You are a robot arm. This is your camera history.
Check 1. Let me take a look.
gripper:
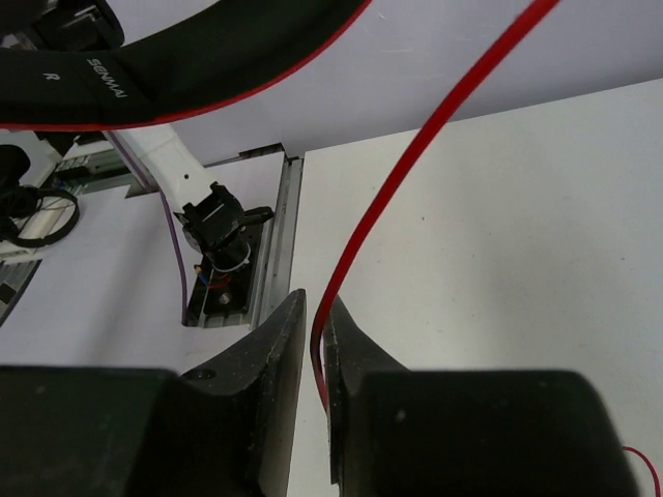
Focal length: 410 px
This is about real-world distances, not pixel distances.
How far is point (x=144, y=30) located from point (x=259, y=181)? 31.9cm.
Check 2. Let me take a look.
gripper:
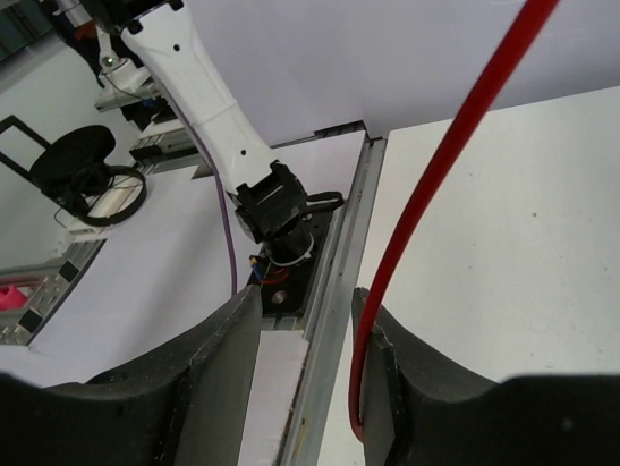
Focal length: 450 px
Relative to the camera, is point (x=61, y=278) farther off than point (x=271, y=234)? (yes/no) Yes.
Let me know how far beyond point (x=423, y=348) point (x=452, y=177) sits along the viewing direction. 52.4cm.
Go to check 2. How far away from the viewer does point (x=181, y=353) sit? 8.9cm.
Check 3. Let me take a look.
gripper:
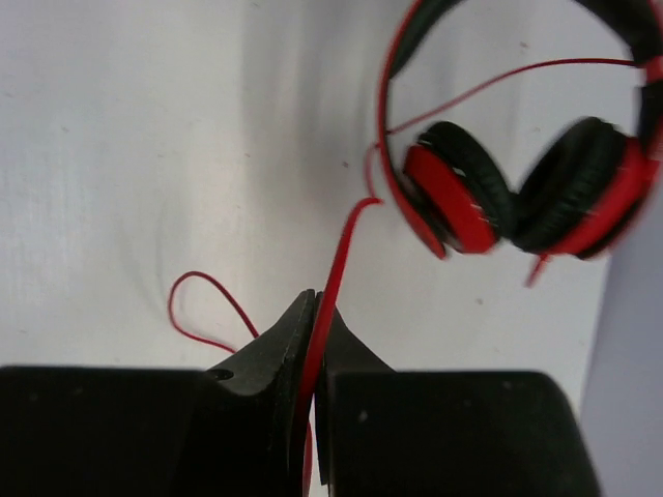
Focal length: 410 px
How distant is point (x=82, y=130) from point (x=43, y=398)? 32.7cm.
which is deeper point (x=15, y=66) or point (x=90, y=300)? Point (x=90, y=300).
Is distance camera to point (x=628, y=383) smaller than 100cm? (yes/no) Yes.
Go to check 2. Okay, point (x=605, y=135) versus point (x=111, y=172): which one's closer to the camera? Point (x=605, y=135).
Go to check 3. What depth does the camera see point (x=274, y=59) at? 34.8cm.
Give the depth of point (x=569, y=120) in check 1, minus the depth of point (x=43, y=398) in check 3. 65.8cm.
